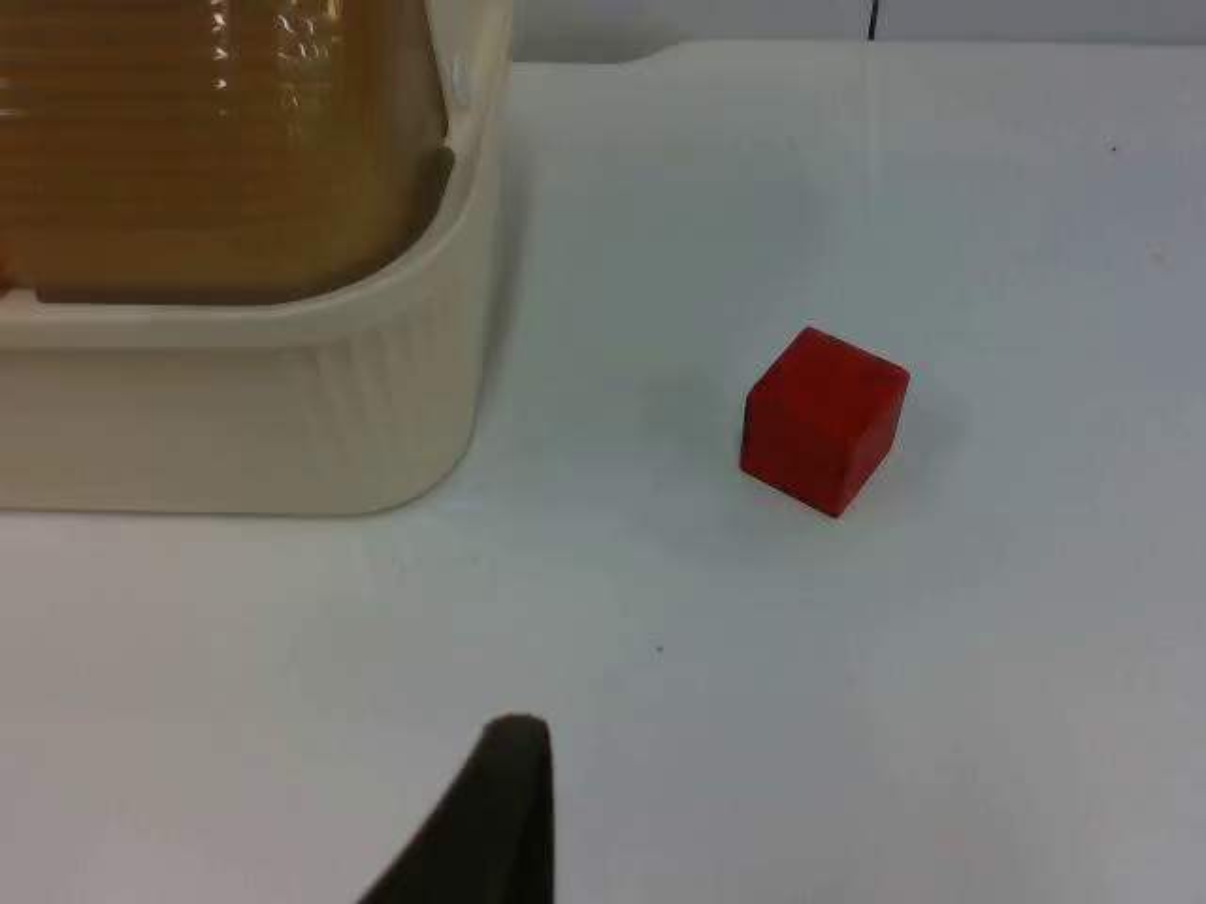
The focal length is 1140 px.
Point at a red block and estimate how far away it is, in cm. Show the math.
Pixel: (824, 419)
Edges: (784, 491), (856, 347)
Size in the image = sqrt((856 - 784)^2 + (491 - 347)^2) = 161 px
True size ≈ 6.7 cm
Depth = focal length * true size / size in the image = 1140 * 6.7 / 161 = 47.4 cm
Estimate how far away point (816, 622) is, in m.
0.452
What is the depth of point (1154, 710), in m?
0.423
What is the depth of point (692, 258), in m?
0.599
